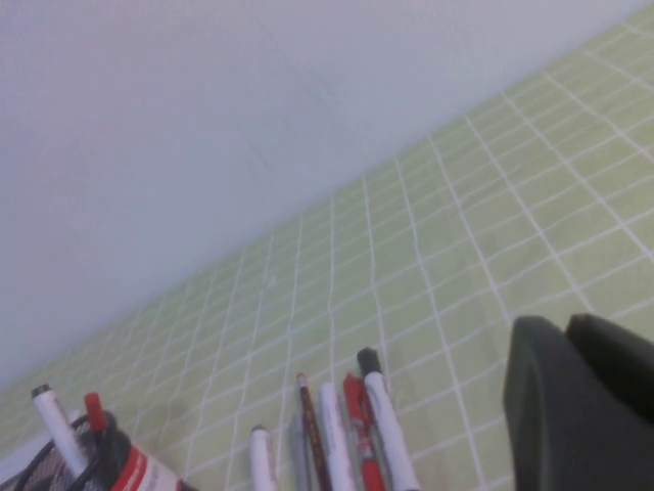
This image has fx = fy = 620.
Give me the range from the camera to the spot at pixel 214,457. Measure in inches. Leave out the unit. 19.6
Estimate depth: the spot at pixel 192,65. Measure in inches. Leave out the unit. 28.5
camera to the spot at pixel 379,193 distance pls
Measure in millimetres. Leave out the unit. 711
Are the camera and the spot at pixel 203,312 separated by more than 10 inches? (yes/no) yes
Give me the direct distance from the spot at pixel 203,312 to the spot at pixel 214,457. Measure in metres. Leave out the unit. 0.277
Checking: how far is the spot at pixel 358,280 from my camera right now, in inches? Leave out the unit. 22.8
